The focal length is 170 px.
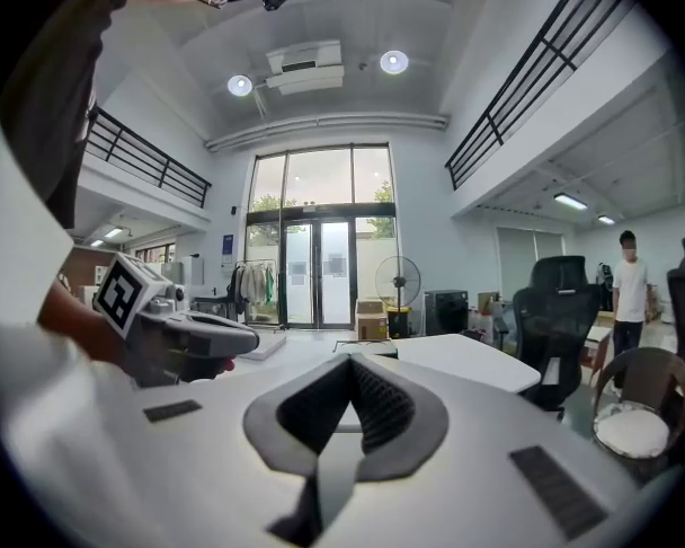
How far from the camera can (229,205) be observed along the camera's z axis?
360.7 cm

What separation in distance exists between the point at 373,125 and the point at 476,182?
2.839 meters

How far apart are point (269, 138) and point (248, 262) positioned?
3.259m

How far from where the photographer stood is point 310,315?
146.14 inches

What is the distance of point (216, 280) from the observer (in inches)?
139.59

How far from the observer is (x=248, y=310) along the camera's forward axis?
3.871 m

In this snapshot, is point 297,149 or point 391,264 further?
point 297,149

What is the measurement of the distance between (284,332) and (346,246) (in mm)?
2295

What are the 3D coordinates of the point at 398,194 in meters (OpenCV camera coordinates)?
(1.202, -1.724, 3.367)

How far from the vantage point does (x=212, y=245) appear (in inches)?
141.45

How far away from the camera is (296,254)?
376.9cm

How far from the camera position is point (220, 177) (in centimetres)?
365.2

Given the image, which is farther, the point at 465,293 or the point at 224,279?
the point at 224,279

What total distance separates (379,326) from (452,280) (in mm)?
1939

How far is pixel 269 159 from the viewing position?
3.956 m

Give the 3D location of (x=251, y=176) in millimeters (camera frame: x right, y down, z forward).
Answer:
(-2417, -2549, 3837)

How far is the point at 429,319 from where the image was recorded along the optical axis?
2657 mm

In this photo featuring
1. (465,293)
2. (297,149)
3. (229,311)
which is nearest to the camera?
(465,293)

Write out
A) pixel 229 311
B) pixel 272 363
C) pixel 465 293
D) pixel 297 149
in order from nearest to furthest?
1. pixel 272 363
2. pixel 465 293
3. pixel 229 311
4. pixel 297 149

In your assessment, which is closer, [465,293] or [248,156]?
[465,293]

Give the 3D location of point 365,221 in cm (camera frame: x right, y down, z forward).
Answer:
(51.5, -117.5, 368.5)

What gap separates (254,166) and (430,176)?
4.524m

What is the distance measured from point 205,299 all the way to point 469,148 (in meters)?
6.206
